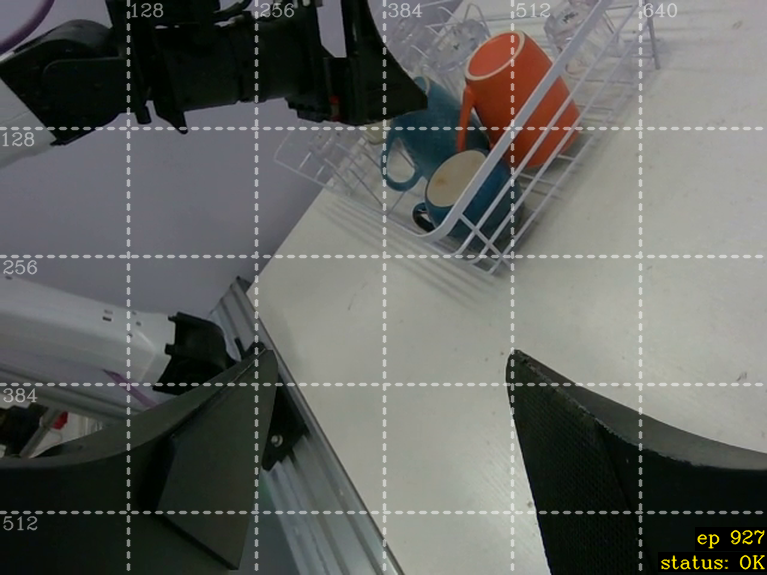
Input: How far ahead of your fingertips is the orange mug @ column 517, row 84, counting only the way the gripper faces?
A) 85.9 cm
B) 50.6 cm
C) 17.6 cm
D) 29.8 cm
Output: D)
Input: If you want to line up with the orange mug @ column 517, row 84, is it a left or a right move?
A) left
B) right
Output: B)
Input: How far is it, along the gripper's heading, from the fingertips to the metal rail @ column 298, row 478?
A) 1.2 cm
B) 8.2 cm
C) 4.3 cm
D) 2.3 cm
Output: B)
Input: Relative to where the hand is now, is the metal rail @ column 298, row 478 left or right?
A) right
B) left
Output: B)
